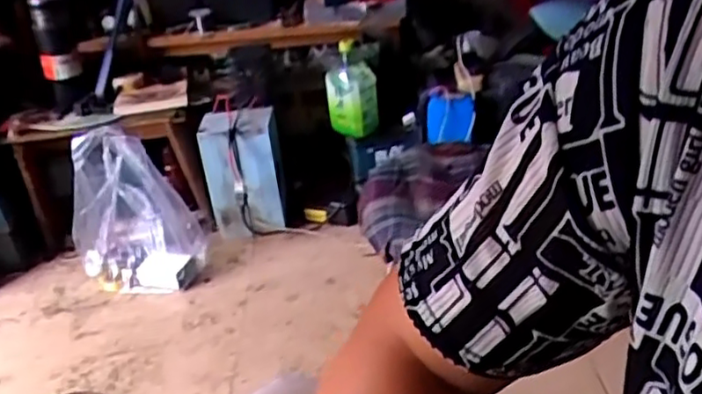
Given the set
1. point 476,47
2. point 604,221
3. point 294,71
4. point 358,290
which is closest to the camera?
point 604,221

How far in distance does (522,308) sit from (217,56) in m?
1.646

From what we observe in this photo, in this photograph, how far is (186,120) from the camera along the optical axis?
1521 millimetres

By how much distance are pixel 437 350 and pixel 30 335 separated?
1.165 m

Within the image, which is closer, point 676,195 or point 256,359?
point 676,195

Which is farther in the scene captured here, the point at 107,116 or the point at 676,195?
the point at 107,116

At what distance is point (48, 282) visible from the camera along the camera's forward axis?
144.8cm

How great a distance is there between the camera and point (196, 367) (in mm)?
1198

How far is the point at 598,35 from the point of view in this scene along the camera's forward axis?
27.1 cm

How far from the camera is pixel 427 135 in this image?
4.914 feet

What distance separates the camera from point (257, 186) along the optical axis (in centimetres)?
146.9

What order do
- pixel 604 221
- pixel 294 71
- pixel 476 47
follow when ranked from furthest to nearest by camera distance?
pixel 294 71, pixel 476 47, pixel 604 221

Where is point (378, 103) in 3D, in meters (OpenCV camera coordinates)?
(0.063, -0.212, 1.519)

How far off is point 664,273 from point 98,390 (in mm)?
1094

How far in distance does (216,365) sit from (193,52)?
3.092ft

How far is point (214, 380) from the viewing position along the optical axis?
3.854ft

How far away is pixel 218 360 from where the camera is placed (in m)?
1.204

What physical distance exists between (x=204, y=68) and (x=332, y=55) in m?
0.355

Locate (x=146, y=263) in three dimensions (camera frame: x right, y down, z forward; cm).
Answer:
(-43.2, 14.0, 141.6)

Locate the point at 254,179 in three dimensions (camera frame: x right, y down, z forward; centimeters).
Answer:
(-20.9, -3.7, 145.3)

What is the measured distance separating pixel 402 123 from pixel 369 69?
14.4 cm

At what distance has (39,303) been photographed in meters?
1.378

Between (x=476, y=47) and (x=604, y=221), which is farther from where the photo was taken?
(x=476, y=47)
